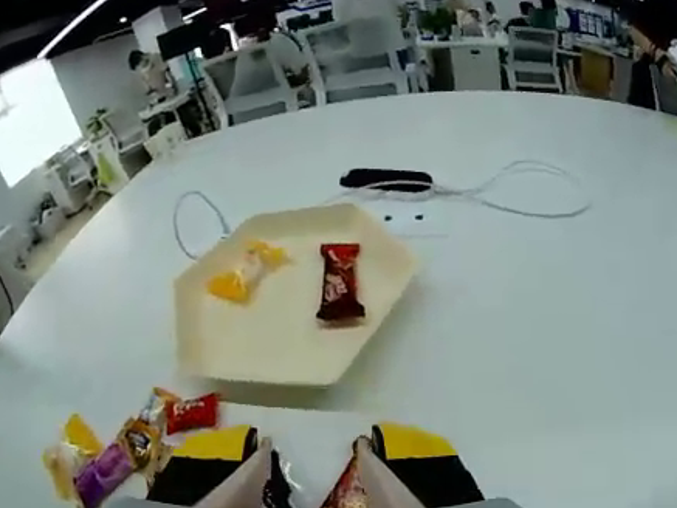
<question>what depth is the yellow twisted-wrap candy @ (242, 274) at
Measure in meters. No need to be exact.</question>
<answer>0.29</answer>
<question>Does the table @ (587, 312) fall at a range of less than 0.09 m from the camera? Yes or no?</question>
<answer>no</answer>
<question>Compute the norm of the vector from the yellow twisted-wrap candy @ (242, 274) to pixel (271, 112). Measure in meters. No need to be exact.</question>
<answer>1.69</answer>
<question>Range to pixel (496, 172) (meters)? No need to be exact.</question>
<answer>0.39</answer>
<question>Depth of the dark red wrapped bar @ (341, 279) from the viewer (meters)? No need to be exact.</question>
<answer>0.26</answer>
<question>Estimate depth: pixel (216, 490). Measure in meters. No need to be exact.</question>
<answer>0.06</answer>
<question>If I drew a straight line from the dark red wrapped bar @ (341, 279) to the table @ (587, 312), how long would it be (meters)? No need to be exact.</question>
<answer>0.21</answer>
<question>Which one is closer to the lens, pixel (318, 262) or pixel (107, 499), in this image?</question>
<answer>pixel (107, 499)</answer>
